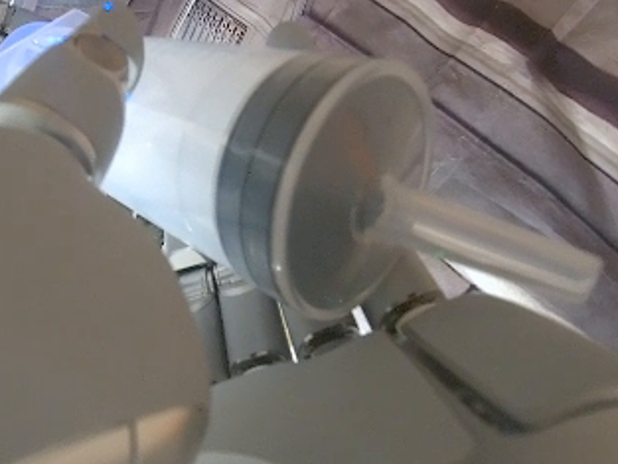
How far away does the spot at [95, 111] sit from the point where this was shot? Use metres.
0.084 metres
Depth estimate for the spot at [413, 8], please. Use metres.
0.565 metres
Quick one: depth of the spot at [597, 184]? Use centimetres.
54.5 centimetres
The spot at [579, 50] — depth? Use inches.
21.0 inches
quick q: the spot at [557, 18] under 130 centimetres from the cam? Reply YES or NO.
YES
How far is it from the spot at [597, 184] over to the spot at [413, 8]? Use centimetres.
26.8 centimetres
